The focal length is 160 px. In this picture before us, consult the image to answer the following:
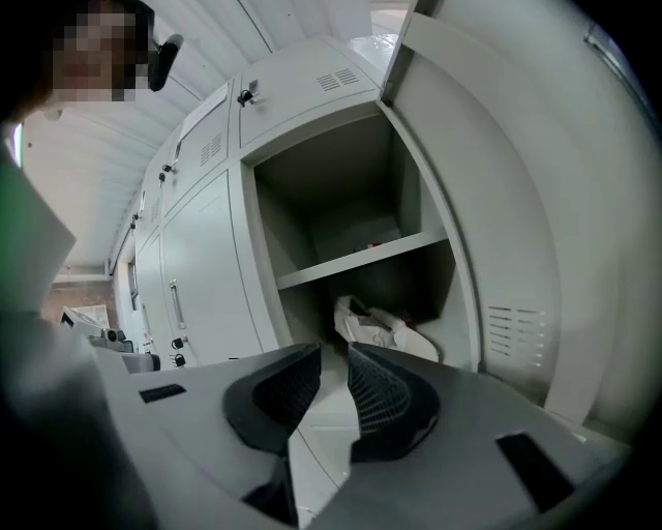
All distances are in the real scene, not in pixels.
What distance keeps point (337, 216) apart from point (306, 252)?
0.657 feet

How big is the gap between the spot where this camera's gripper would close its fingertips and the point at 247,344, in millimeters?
168

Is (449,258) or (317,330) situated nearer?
(449,258)

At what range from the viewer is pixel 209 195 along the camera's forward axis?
0.231 meters

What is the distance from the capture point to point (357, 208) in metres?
0.576

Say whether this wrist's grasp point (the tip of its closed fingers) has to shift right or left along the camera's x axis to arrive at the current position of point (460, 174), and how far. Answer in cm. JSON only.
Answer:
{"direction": "right", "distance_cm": 14.0}

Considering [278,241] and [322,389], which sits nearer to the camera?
[322,389]

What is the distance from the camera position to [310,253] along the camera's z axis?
0.542m

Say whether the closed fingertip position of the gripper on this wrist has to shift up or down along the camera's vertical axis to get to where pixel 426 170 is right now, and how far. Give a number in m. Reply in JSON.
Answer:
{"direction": "up", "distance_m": 0.168}

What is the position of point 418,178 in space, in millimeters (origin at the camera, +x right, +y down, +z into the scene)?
(169, -170, 260)

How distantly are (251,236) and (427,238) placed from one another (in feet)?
0.829

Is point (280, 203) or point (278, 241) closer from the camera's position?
point (278, 241)

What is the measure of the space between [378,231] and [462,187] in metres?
0.437

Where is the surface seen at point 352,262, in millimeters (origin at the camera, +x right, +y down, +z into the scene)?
(30, -4, 227)

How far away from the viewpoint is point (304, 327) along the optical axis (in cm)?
33.4

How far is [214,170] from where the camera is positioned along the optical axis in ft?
0.762

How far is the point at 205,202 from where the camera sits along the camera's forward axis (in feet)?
0.766

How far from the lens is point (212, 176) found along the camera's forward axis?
0.763 ft

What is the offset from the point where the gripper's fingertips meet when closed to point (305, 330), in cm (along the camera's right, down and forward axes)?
(-5.2, 9.5, 22.9)

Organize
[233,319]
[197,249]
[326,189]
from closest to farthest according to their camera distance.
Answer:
[233,319]
[197,249]
[326,189]

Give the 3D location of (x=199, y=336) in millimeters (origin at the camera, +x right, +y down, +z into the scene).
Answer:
(-259, 139, 234)

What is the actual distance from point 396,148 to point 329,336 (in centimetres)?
53.3

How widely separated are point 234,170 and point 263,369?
29.7 cm

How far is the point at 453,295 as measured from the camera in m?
0.264

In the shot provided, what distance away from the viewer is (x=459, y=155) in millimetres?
111

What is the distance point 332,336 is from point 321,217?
442mm

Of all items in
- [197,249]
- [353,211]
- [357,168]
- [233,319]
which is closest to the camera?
[233,319]
